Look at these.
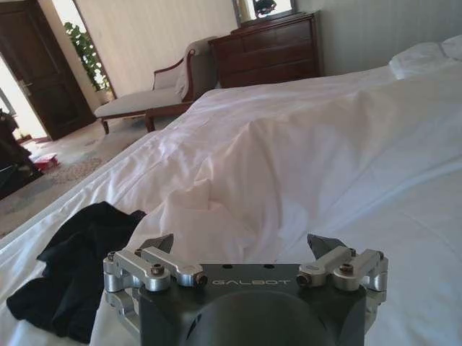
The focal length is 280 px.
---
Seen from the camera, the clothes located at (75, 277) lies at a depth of 51.0 cm.
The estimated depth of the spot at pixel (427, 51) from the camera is 130.5 cm.
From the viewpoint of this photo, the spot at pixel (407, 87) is 45.3 cm away.
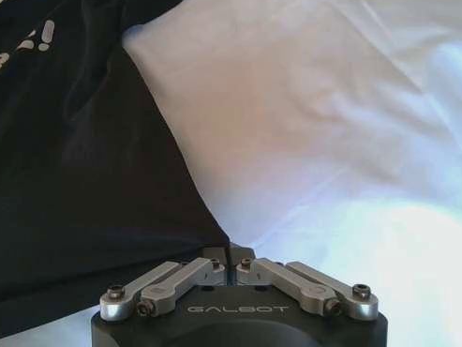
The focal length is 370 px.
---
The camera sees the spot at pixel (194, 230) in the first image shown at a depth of 29.4 cm.
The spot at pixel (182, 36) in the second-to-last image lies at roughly 368.8 cm from the camera.
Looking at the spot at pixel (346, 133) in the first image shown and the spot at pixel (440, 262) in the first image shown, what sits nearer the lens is the spot at pixel (440, 262) in the first image shown.
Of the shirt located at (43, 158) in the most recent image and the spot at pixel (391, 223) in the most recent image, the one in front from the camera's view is the spot at pixel (391, 223) in the most recent image.
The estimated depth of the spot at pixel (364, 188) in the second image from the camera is 27.8 cm.
